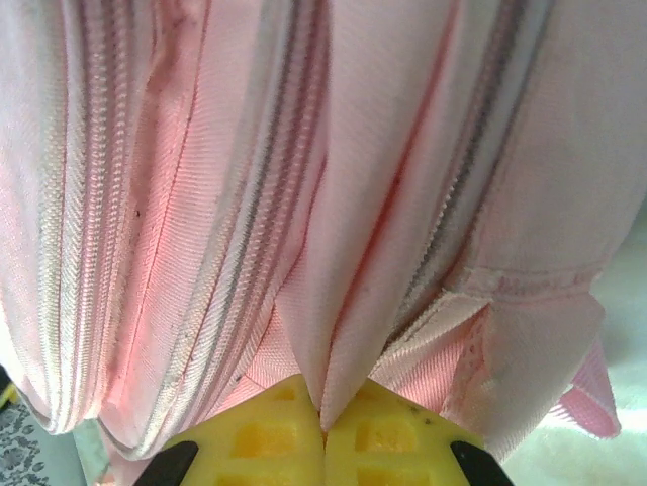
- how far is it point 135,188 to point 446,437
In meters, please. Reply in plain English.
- As the crow flies, point 135,188 to point 446,437 is 0.081 m.
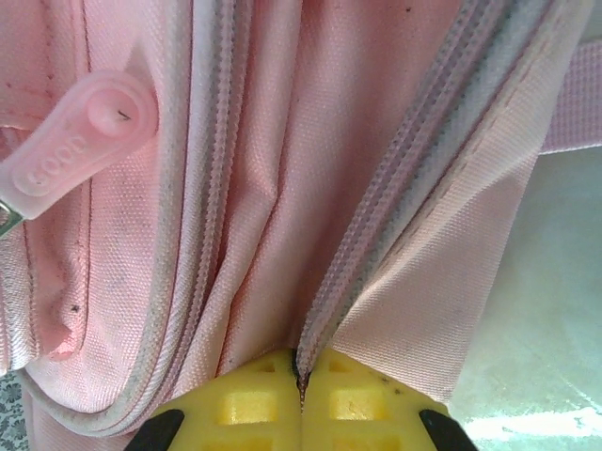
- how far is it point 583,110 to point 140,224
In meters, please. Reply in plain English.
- As the crow flies, point 583,110 to point 140,224 is 0.114 m.
